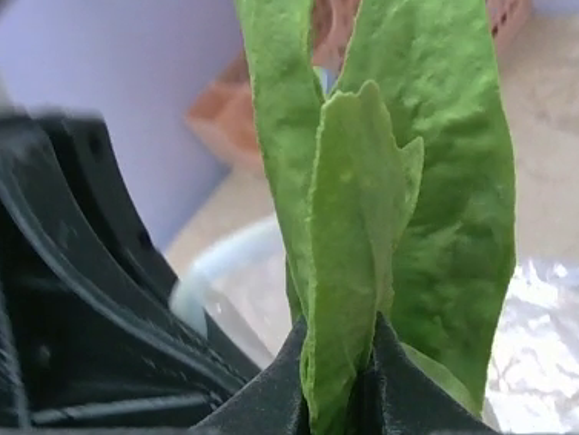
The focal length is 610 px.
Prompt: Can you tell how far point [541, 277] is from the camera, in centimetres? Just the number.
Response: 47.8

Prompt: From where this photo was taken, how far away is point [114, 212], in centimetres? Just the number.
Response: 18.3

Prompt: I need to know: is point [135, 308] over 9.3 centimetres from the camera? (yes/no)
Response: yes

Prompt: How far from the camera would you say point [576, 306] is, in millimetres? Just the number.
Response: 444

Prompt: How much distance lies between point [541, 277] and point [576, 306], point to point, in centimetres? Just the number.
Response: 4.2

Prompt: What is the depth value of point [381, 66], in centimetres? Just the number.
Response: 14.6

